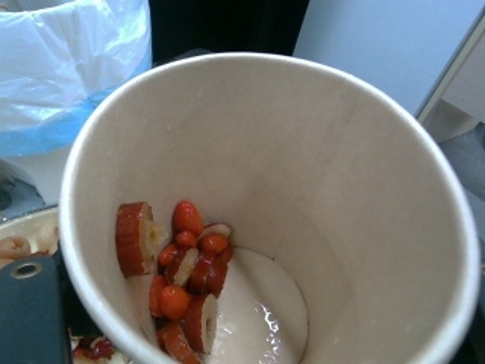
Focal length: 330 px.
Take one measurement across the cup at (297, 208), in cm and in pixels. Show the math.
True span ~ 8.1 cm
Edges: (59, 208), (469, 208)
Span in the image = 469 - 59 = 410 px
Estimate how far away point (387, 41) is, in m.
1.36
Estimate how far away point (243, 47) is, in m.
1.69
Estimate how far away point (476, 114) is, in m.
1.18
